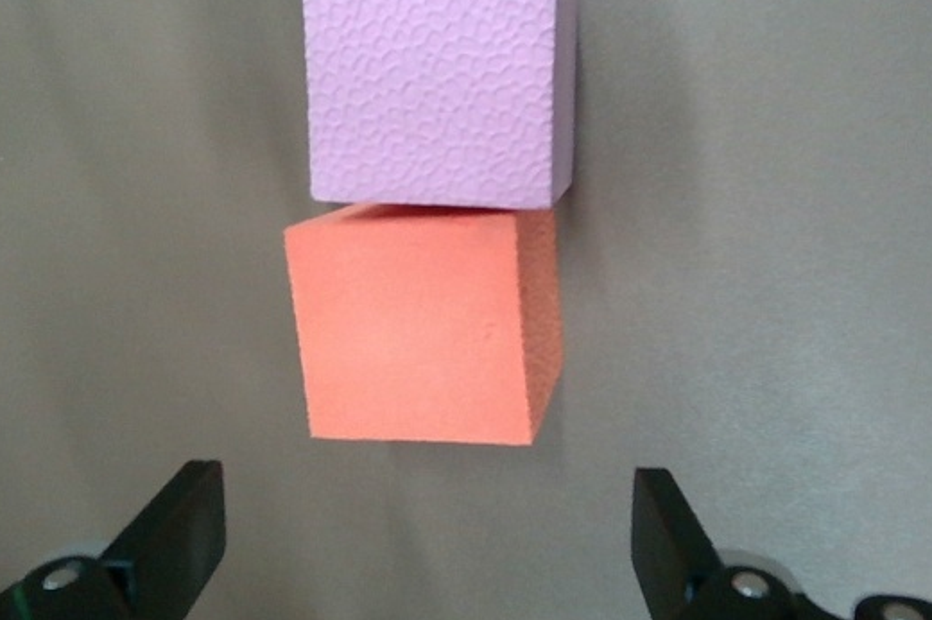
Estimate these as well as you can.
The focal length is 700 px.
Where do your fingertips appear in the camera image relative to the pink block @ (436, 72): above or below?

Below.

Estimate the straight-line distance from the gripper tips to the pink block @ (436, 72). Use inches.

4.0 inches.

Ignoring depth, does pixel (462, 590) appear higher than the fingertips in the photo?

No.

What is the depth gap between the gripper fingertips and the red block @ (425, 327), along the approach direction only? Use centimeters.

1.6 centimeters.

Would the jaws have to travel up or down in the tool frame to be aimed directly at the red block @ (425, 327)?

Up.

